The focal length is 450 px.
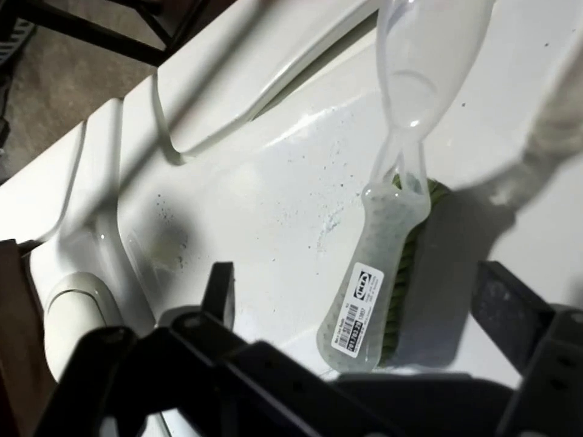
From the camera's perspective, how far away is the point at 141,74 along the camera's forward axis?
1675 millimetres

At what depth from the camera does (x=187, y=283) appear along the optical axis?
39.0 cm

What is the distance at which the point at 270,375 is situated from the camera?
87 millimetres

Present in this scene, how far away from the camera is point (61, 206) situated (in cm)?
49.7

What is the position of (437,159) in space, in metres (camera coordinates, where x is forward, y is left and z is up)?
(0.279, -0.089, 0.036)

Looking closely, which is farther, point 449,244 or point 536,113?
point 449,244

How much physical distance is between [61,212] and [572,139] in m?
0.481

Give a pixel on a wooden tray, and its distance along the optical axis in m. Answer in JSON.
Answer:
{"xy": [4, 303], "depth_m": 0.475}

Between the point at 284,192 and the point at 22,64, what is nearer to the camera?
the point at 284,192

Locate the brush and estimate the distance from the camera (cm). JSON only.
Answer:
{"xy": [391, 224], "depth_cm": 23.6}

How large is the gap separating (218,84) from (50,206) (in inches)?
10.83

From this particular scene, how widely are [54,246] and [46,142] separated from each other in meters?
1.840

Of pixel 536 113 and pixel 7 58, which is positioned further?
pixel 7 58

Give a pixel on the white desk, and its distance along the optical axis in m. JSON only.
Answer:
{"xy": [257, 242], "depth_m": 0.348}

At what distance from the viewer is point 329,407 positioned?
77 millimetres

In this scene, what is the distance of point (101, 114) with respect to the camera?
51.5 cm

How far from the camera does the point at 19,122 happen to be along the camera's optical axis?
2133 mm

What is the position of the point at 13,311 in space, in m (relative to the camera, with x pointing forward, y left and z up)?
(0.481, 0.309, -0.104)

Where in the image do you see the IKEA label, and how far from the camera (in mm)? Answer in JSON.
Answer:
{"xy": [357, 309], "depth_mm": 250}

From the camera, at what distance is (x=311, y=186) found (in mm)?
320

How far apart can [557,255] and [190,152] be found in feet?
0.924
